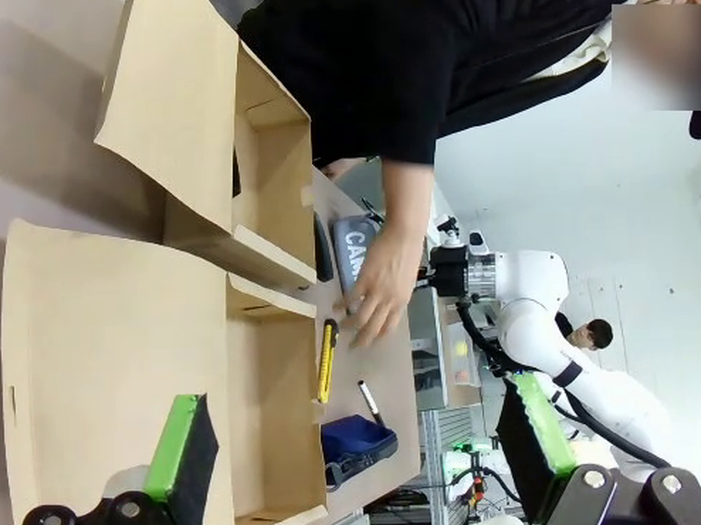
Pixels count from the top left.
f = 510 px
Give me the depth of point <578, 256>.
I'd say 3.24 meters.
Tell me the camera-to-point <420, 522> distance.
Maybe 2.20 meters.
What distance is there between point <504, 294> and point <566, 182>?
They're about 2.78 meters apart.
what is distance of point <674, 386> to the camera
2.65 meters from the camera.
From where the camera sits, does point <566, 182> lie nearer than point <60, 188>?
No
